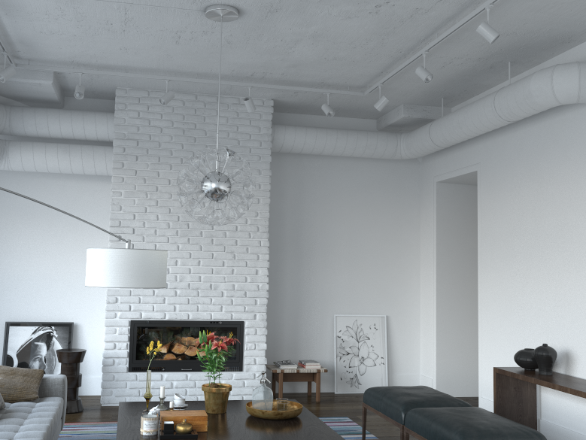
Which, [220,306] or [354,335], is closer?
[220,306]

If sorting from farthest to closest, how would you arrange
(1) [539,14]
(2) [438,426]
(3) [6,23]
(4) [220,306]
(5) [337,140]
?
1. (5) [337,140]
2. (4) [220,306]
3. (3) [6,23]
4. (1) [539,14]
5. (2) [438,426]

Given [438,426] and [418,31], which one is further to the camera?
[418,31]

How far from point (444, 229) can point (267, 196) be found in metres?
2.16

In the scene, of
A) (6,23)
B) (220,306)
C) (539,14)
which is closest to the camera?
(539,14)

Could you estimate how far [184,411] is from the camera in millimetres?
4119

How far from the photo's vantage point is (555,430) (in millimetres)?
5482

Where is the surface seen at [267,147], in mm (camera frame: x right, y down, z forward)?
(-276, -776, 7148)

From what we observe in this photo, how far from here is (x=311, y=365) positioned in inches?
285

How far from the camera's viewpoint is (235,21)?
4954 mm

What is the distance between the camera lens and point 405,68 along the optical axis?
5.77 metres

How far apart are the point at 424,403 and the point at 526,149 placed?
2.54 metres

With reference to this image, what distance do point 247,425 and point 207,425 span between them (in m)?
0.28

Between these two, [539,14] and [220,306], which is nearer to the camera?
[539,14]

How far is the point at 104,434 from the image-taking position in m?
5.43

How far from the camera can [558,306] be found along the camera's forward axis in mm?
5517

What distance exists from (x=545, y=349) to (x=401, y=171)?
10.9 feet

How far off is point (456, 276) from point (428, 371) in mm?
1143

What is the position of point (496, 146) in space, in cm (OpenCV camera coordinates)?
(197, -72, 651)

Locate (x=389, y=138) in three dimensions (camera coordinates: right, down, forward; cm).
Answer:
(109, -93, 761)

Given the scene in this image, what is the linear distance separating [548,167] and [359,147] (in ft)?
7.67

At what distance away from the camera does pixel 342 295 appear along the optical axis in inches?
309

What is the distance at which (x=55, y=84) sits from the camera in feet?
21.0
